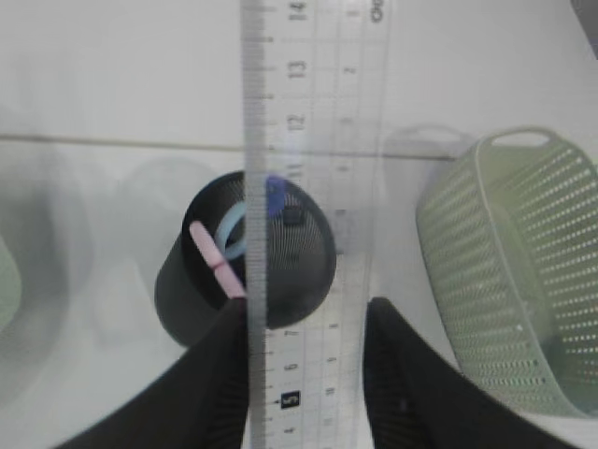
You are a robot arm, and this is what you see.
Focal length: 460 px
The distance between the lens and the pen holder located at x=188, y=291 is 244 mm.
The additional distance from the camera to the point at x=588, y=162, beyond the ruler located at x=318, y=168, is 292 mm.
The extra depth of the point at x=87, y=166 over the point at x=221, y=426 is 233 mm.
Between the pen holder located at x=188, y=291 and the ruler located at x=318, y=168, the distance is 157 mm.
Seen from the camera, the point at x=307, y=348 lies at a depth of 128 mm.
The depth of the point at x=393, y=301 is 376 mm.
